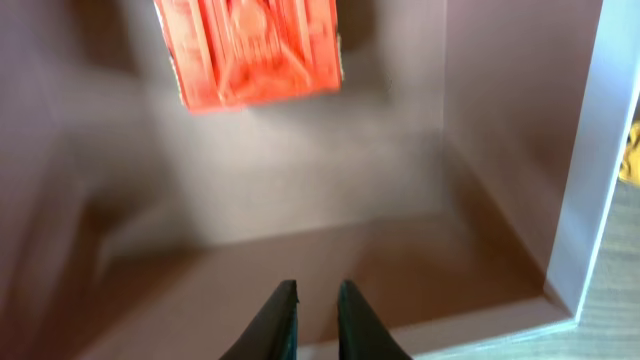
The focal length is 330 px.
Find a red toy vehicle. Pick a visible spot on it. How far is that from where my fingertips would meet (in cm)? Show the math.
Where the fingertips would meet: pixel (317, 295), depth ≈ 9.5 cm
Red toy vehicle: pixel (254, 50), depth ≈ 8.0 cm
Forward = object depth − fingertip depth = 8.0 − 9.5 = -1.5 cm
Right of the fingertips ≈ -1.5 cm
Down from the fingertips ≈ -6.6 cm
Straight-line distance = √(forward² + right² + down²) = √((-1.5)² + (-1.5)² + (-6.6)²) = 6.9 cm
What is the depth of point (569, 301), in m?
0.12
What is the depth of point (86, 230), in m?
0.15
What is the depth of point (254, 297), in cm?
14.4
